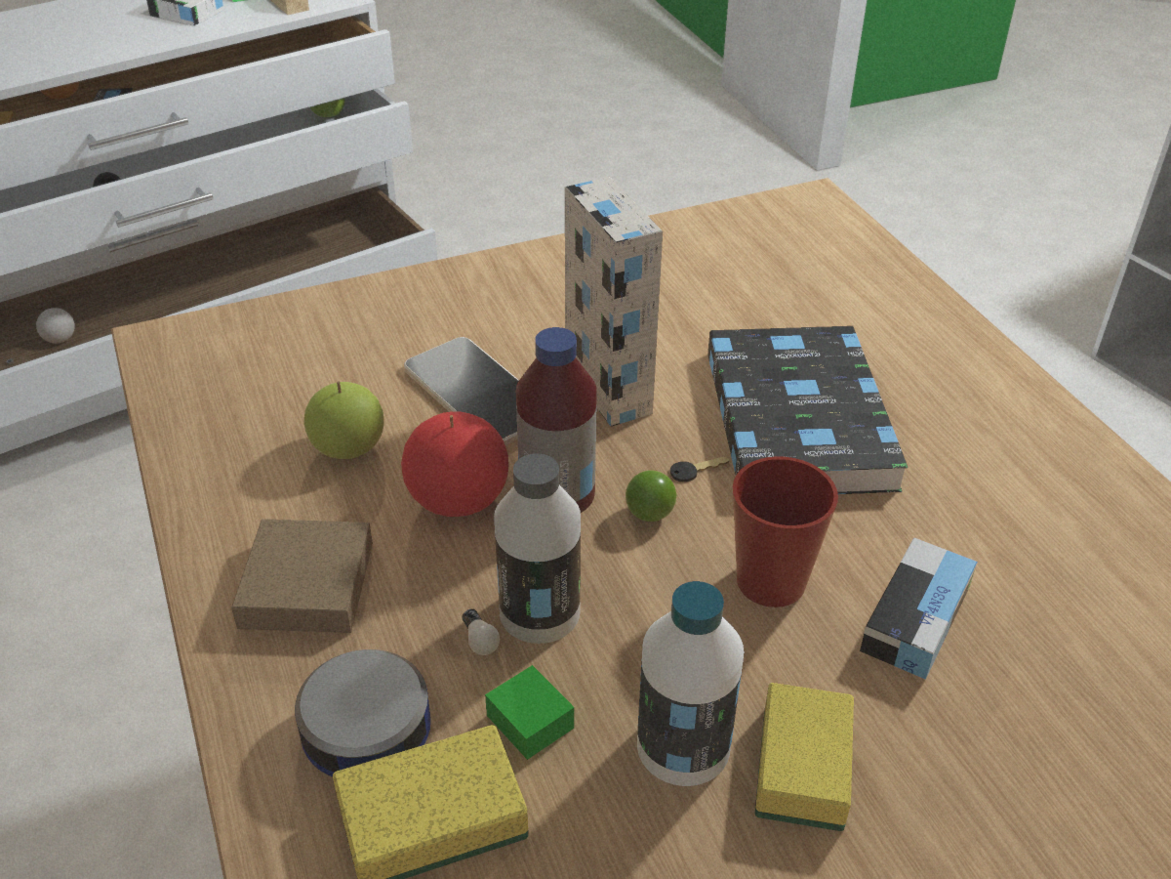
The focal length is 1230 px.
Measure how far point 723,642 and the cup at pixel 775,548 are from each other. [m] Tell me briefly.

Just about 0.142 metres.

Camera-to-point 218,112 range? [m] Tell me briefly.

Looks like 1.868 metres.

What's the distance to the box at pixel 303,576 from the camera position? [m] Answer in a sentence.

I'd say 0.885 metres.

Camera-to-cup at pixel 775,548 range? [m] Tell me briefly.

Depth: 0.847 metres.

